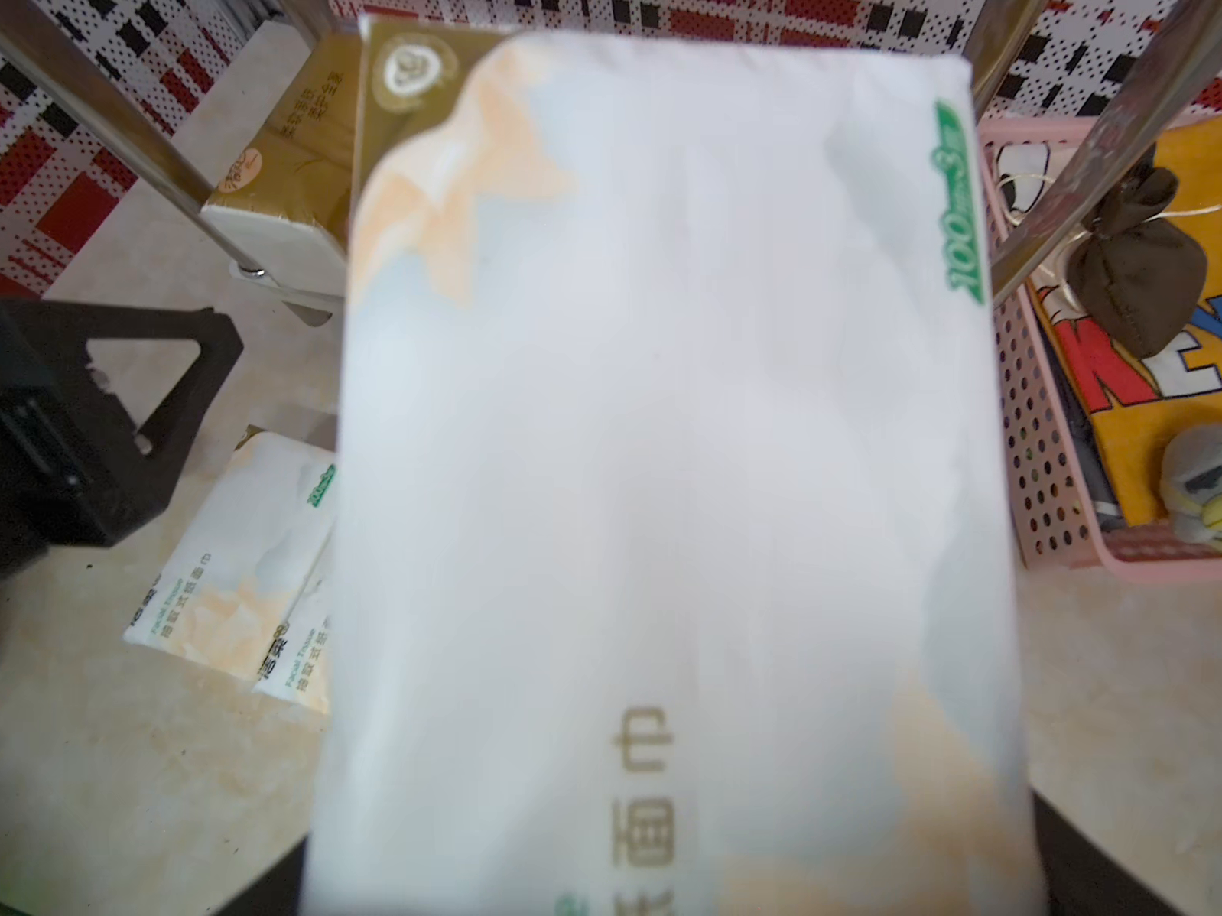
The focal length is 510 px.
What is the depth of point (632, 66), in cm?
6.8
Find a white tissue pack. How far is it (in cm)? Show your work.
Location: (749, 452)
Opposite edges: (345, 474), (1002, 474)
Size in pixels = 1002 − 345 = 657 px
Physical size ≈ 7.7 cm
Depth = focal length × physical size / size in pixels = 510 × 7.7 / 657 = 6.0 cm
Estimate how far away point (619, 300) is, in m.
0.063
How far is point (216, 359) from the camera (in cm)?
19.8
